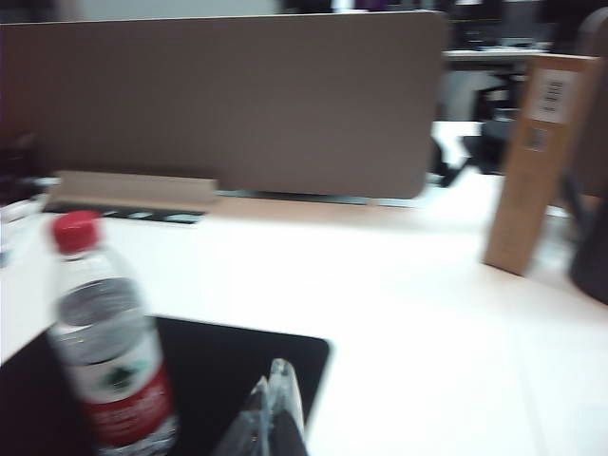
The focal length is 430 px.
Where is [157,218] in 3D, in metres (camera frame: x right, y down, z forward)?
(-0.291, -0.015, 0.828)

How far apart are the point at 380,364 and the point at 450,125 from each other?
3.432 feet

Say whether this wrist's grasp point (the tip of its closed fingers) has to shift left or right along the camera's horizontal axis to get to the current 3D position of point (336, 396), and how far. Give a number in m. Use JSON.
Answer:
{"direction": "right", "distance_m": 0.036}

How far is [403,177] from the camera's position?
801 millimetres

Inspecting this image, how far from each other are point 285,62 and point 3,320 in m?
0.571

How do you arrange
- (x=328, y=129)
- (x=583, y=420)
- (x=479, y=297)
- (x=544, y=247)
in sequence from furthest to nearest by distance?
(x=328, y=129) > (x=544, y=247) > (x=479, y=297) > (x=583, y=420)

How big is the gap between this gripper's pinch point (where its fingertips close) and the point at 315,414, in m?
0.353

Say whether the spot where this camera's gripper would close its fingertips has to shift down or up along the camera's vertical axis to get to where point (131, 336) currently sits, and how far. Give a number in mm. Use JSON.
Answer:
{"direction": "down", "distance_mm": 47}

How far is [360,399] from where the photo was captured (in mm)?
433

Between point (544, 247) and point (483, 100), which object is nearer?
point (544, 247)

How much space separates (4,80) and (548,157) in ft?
3.331

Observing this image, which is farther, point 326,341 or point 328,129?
point 328,129

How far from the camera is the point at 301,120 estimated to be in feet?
2.595

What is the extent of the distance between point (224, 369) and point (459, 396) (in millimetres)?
245

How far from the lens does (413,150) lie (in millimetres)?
771

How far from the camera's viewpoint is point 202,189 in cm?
86.4

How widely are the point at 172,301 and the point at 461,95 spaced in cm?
311.5

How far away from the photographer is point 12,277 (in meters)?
0.657

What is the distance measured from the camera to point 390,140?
2.531ft

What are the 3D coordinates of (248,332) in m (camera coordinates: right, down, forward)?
(-0.074, 0.128, 0.522)

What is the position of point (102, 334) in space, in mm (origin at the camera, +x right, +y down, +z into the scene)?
(-150, 78, 315)

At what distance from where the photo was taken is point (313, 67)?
74.0cm

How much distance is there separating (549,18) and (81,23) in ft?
10.942

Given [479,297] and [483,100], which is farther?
[483,100]

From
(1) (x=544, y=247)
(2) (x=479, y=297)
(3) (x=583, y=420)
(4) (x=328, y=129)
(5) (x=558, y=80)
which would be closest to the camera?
(3) (x=583, y=420)

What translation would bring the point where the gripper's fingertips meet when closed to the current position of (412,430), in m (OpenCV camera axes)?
(0.104, 0.151, 0.304)

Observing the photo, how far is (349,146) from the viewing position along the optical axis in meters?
0.795
